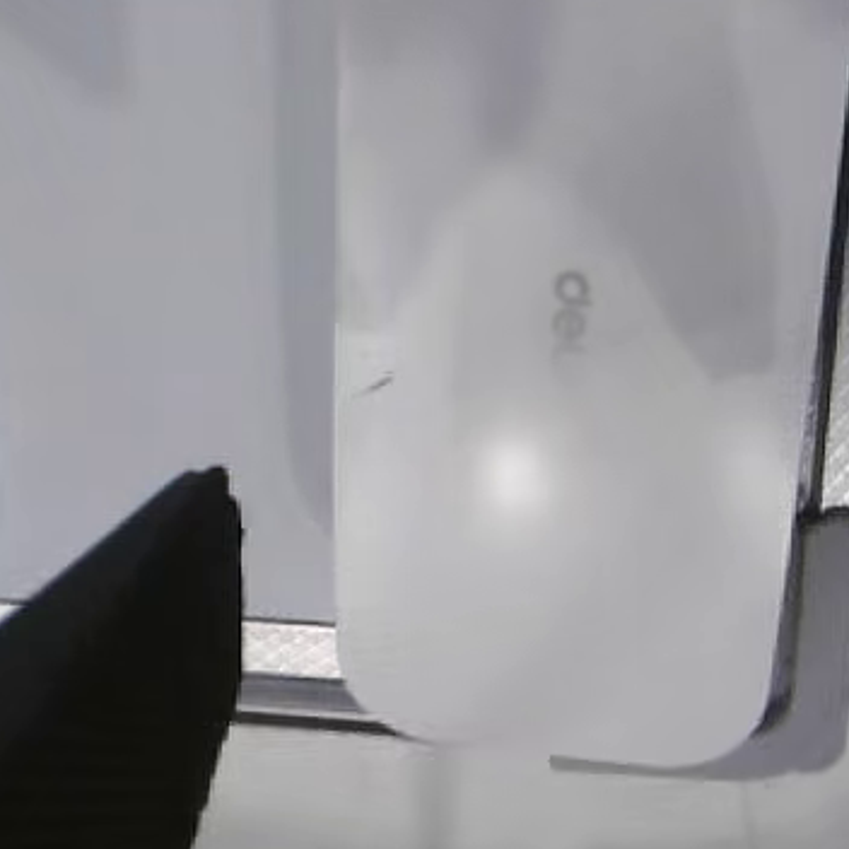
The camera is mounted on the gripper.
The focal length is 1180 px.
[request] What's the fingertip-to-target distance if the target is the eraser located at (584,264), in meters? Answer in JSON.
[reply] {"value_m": 0.05}
